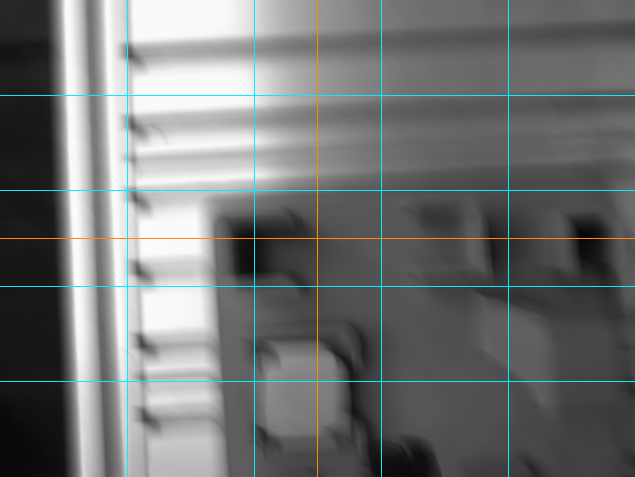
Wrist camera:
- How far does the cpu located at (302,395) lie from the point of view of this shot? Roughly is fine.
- The cpu located at (302,395) sits about 34 cm away.
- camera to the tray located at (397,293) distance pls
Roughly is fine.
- 36 cm or so.
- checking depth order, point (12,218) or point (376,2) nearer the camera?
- Point (376,2), it seems.
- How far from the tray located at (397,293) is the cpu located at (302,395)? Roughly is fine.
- I'd say 7 cm.
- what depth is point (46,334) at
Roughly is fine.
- The camera is 121 cm from point (46,334).
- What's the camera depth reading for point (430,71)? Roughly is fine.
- Estimated at 36 cm.
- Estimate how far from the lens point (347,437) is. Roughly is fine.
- The camera is 35 cm from point (347,437).
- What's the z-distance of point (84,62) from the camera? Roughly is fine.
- 37 cm.
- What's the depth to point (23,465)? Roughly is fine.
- Close to 121 cm.
